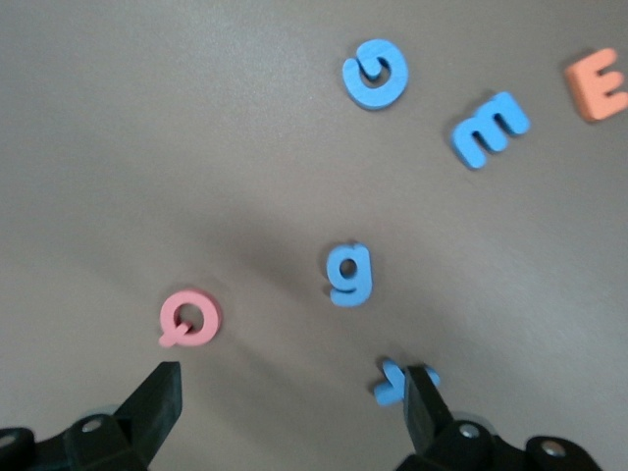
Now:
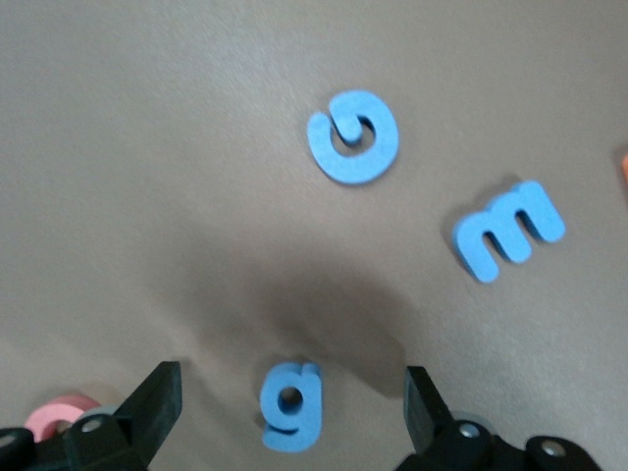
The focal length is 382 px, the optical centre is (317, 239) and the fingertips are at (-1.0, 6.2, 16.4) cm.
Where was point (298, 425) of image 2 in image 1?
[355, 286]
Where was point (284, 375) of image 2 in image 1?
[342, 250]
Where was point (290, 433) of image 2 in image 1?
[350, 292]
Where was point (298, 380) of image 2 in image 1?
[352, 253]
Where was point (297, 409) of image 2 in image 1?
[353, 274]
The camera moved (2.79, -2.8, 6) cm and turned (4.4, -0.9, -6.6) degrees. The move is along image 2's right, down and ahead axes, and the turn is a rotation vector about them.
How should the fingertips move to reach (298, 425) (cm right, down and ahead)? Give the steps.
In image 1: (355, 286)
Lens distortion: small
Without the rotation = (355, 286) rotated by (-4.4, 0.9, 6.6) degrees = (354, 321)
Disparity in y = 321 - 425 = -104 px
Pixels from centre = 321 - 239 = 82 px
Depth = (focal length × move down - pixels from centre × move ahead) / disparity = (382 × (-2.8) - 82 × 6) / (-104) = (-1069.6 - 492) / (-104) = -1561.6 / (-104) = 15.0 cm
Right of the camera = (x - centre x) × depth / focal length = (298 - 317) × 15.0 / 382 = -0.7 cm
Down from the camera = (y - centre y) × depth / focal length = (425 - 239) × 15.0 / 382 = 7.3 cm
From the fingertips = (right, down, depth) - fingertips = (-0.7, 7.3, 15.0) - (-1.0, 6.2, 16.4) = (0.3, 1.1, -1.4) cm
Between the fingers? maybe
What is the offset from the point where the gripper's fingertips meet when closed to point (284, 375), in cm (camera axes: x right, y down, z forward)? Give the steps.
In image 1: (342, 250)
Lens distortion: small
Without the rotation = (342, 250) rotated by (-4.4, 0.9, 6.6) degrees = (345, 283)
Disparity in y = 283 - 375 = -92 px
Pixels from centre = 283 - 239 = 44 px
Depth = (focal length × move down - pixels from centre × move ahead) / disparity = (382 × (-2.8) - 44 × 6) / (-92) = (-1069.6 - 264) / (-92) = -1333.6 / (-92) = 14.5 cm
Right of the camera = (x - centre x) × depth / focal length = (284 - 317) × 14.5 / 382 = -1.3 cm
Down from the camera = (y - centre y) × depth / focal length = (375 - 239) × 14.5 / 382 = 5.2 cm
From the fingertips = (right, down, depth) - fingertips = (-1.3, 5.2, 14.5) - (-1.0, 6.2, 16.4) = (-0.3, -1.0, -1.9) cm
Between the fingers? maybe
